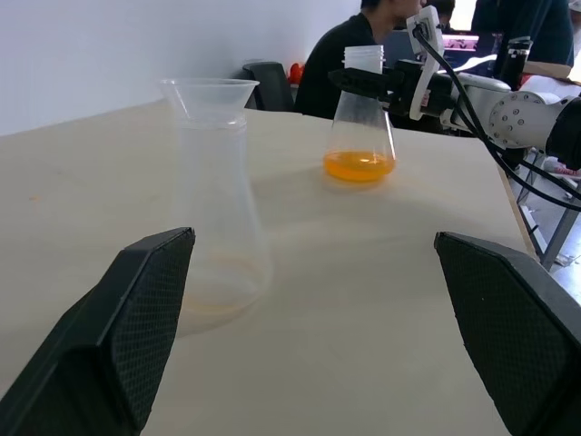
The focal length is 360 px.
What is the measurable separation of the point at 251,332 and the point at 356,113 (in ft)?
0.915

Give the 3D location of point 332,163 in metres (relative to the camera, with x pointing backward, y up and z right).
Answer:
(-0.431, 0.067, 0.050)

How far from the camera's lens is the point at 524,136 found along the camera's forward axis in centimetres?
33.3

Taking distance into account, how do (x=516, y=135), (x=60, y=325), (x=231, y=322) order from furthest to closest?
1. (x=516, y=135)
2. (x=231, y=322)
3. (x=60, y=325)

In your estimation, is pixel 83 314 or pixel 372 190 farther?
pixel 372 190

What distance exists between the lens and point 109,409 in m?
0.061

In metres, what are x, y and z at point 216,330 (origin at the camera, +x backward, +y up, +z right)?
(-0.217, -0.067, -0.045)

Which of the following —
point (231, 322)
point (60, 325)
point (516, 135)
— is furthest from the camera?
point (516, 135)

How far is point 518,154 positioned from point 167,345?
0.390m

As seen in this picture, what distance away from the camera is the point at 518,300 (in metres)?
0.067

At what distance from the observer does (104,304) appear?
0.062 metres

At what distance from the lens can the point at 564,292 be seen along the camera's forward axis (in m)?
0.065

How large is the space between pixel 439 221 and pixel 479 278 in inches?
11.82

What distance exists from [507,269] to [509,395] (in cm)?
2.4

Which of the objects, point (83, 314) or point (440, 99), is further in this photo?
point (440, 99)

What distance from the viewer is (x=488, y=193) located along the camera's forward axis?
0.427 metres

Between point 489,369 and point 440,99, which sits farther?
point 440,99

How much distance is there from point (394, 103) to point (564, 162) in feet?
0.544

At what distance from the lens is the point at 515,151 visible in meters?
0.356

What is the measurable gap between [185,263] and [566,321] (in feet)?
0.272

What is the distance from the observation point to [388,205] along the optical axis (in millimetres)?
385

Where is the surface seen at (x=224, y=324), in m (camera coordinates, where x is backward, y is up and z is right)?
(-0.221, -0.065, -0.041)

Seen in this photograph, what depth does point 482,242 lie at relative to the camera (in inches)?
3.43
